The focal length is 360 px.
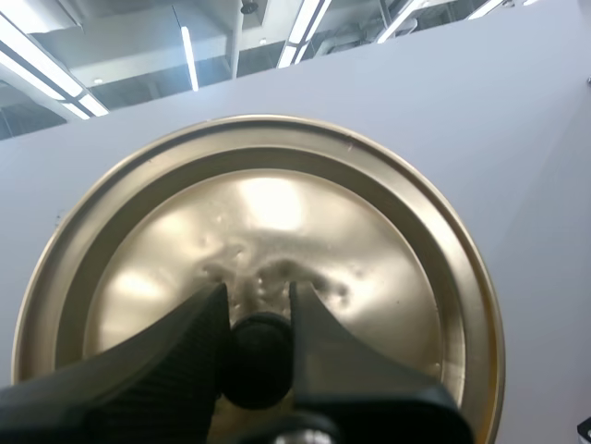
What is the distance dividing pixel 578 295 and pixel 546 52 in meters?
0.41

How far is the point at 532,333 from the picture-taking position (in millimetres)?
599

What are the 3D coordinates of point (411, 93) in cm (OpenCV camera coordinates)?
(16.1, -18.7, 52.7)

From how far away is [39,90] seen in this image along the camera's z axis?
125.9 centimetres

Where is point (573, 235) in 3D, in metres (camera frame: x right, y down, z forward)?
(0.467, 0.025, 0.611)

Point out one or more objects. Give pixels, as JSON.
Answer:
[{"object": "lid", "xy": [278, 198]}]

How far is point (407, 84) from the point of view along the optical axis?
52.3cm

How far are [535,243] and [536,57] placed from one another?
30.0 centimetres

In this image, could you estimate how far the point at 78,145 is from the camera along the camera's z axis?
1.512 ft

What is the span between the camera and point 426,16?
2162 mm

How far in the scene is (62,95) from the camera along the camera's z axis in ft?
4.26

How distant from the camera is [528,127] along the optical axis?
0.58 m

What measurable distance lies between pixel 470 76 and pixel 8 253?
686mm

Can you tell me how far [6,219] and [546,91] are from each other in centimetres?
80.4

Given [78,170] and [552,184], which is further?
[552,184]

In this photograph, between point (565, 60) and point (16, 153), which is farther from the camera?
point (565, 60)

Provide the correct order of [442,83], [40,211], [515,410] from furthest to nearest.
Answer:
[515,410] > [442,83] > [40,211]

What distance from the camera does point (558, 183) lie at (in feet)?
1.98
